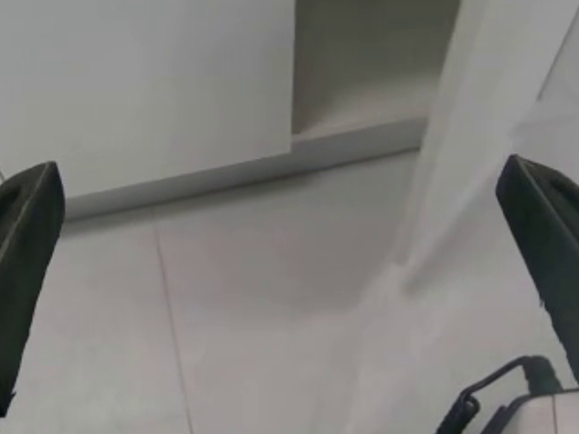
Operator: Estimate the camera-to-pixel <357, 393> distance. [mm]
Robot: Somewhere near 741 mm.
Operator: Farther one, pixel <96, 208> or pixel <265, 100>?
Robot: pixel <96, 208>
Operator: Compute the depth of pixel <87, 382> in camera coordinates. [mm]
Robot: 730 mm, roughly.
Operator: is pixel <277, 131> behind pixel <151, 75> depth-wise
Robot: Yep.
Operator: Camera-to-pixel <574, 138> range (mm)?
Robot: Maybe 1055 mm.
